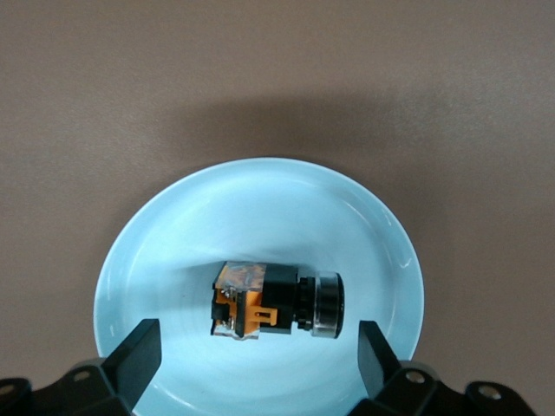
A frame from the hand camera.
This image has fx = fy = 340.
(1) Depth to pixel (459, 71), please. No need to be exact.
Solution: Close to 189 mm.
(2) Distance of pixel (143, 144) relative to pixel (479, 59)? No need to be exact.
Solution: Close to 193 mm.
(3) Measure the straight-line distance from pixel (187, 354) to pixel (459, 71). No need to be exact.
Solution: Close to 229 mm.
